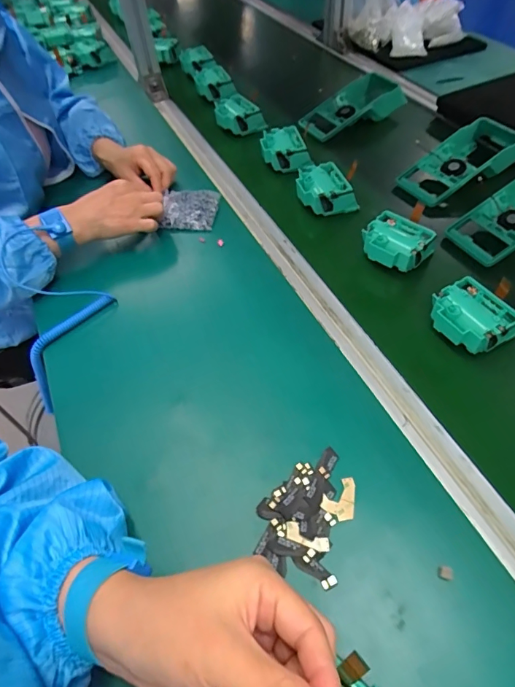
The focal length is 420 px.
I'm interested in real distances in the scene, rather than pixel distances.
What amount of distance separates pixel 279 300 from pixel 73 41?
1072 millimetres

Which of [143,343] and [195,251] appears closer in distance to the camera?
[143,343]

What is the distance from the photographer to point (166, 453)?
1.317 feet

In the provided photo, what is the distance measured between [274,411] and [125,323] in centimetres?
22.6

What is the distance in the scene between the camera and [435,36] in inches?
38.80

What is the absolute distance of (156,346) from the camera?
0.501 meters

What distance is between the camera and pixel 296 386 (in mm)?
446

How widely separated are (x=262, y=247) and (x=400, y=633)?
44.4cm

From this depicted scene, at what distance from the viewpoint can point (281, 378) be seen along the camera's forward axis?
0.455m

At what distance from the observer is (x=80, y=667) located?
0.258 metres

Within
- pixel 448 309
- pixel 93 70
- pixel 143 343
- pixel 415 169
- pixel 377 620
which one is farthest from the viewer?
pixel 93 70

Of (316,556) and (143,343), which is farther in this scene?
(143,343)

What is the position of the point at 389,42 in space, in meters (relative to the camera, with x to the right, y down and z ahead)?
(0.308, -0.704, 0.980)

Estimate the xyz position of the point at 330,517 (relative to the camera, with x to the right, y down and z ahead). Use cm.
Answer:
(6.1, 14.7, 35.3)

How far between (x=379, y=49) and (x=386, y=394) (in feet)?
3.126

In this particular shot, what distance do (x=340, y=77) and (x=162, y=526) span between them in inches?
44.92

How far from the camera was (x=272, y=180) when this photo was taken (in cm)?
72.2

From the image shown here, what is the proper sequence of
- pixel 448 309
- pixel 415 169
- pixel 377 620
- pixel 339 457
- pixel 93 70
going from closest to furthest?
pixel 377 620, pixel 339 457, pixel 448 309, pixel 415 169, pixel 93 70

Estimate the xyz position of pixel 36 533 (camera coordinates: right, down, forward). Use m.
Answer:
(-0.143, 0.124, 0.273)

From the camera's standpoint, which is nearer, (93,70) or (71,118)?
(71,118)

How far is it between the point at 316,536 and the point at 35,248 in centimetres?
44.5

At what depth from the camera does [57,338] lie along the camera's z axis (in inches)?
19.35

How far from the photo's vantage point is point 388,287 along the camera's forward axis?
545 mm
